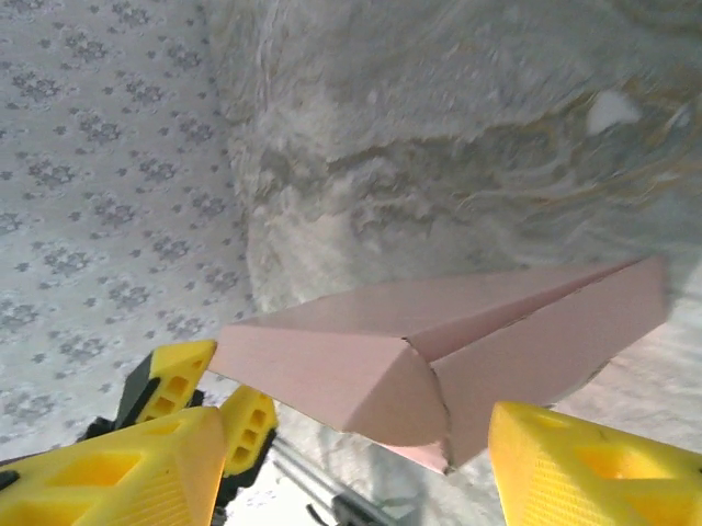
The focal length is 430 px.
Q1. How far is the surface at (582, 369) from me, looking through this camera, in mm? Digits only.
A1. 146

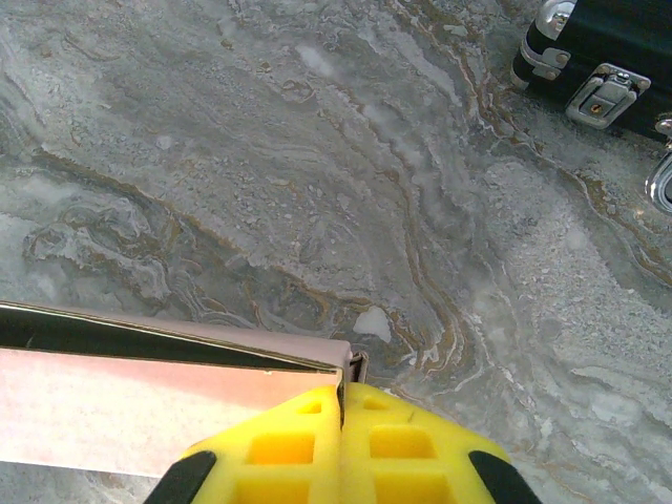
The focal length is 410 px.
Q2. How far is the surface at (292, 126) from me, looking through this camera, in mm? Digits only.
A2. 266

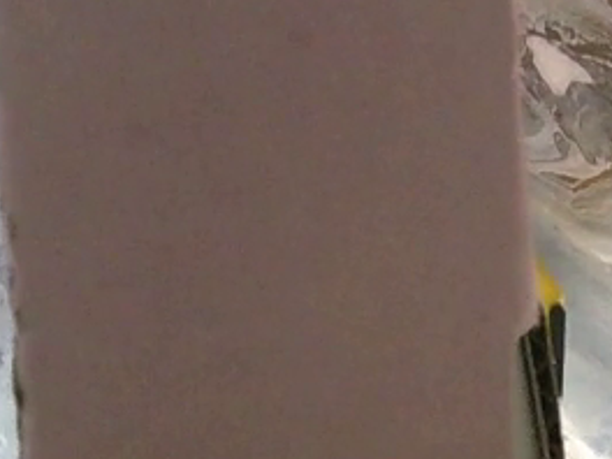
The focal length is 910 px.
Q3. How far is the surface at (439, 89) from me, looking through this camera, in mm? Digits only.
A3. 51

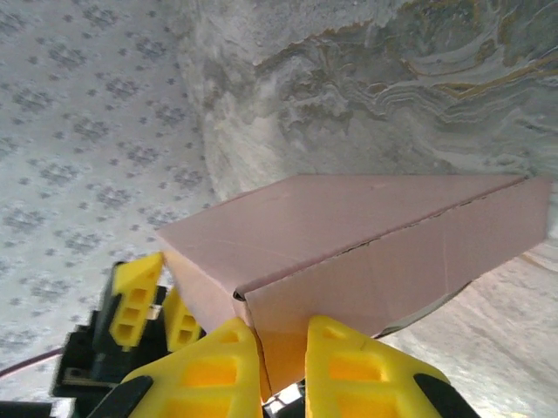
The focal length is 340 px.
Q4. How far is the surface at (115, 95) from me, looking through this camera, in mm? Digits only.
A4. 563

